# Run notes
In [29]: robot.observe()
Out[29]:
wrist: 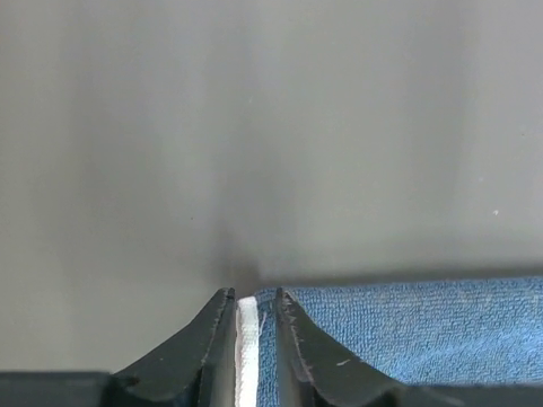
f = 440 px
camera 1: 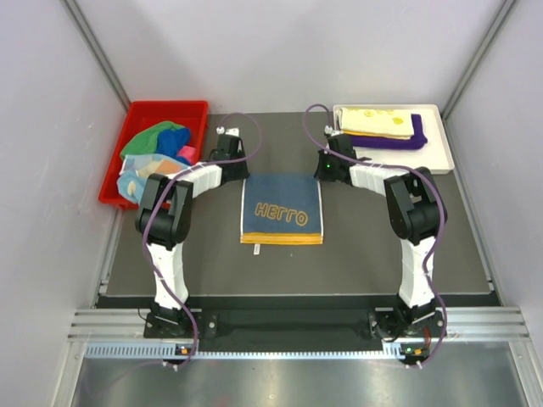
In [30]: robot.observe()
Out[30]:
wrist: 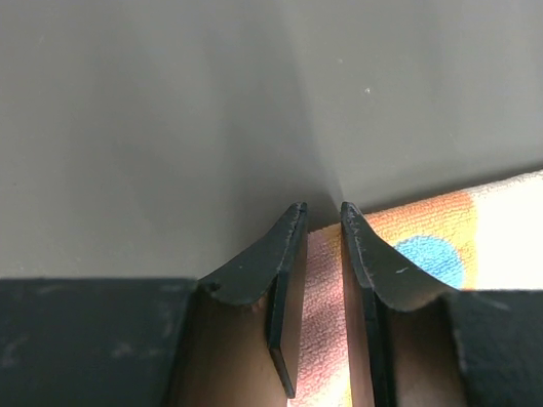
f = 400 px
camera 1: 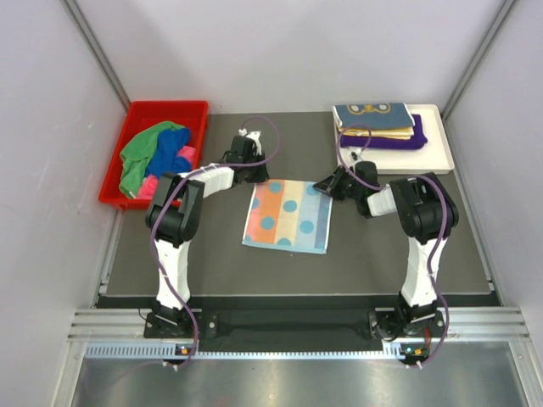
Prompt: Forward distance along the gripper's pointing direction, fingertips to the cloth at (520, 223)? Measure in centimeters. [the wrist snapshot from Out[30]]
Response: 1.5cm

